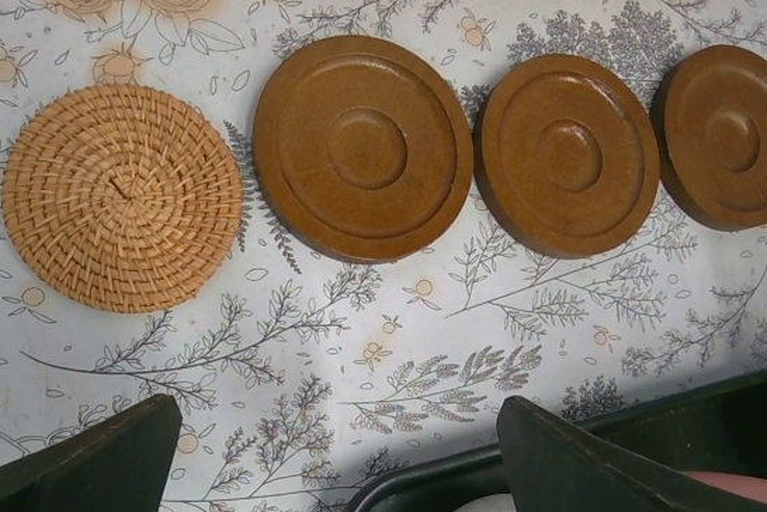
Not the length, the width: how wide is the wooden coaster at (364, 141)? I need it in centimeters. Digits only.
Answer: 10.7
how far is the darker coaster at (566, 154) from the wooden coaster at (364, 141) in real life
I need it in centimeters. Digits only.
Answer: 11.4
